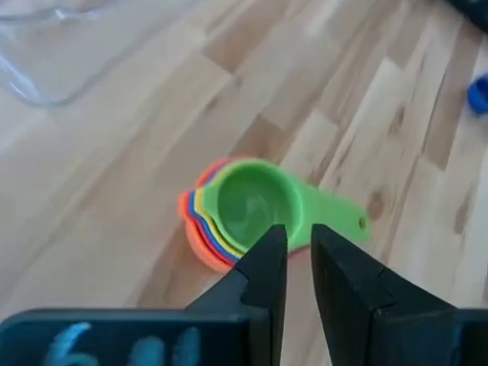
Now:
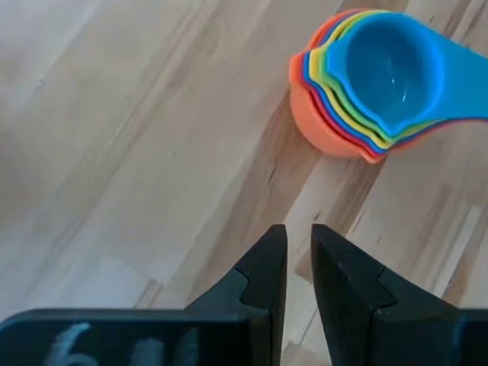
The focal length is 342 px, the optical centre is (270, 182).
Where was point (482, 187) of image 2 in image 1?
hidden
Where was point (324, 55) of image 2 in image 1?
[205, 193]
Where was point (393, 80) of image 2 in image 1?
[266, 213]
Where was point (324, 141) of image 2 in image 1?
[210, 261]
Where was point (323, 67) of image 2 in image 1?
[205, 203]
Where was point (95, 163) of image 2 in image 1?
out of view
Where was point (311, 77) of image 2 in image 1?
[196, 211]
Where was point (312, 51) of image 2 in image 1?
[198, 190]
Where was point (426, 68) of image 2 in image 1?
[289, 204]
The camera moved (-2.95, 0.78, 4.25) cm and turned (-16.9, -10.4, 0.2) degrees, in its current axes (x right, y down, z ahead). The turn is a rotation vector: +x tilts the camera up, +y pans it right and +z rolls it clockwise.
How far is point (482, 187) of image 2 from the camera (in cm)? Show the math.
Same point in image 1: hidden, so can't triangulate
Estimated depth ≈ 26.4 cm
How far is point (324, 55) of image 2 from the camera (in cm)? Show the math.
Same point in image 1: (205, 193)
Lens distortion: small
Without the rotation = (205, 193) rotated by (16.9, 10.4, -0.2) degrees = (267, 91)
Shift in x = 267 − 324 = -57 px
Pixels from centre = 267 − 270 = -3 px
Depth = (focal length × move right − pixels from centre × move ahead) / shift = (342 × (-2.95) − (-3) × 4.25) / (-57) = (-1008.9 − (-12.75)) / (-57) = -996.15 / (-57) = 17.5 cm
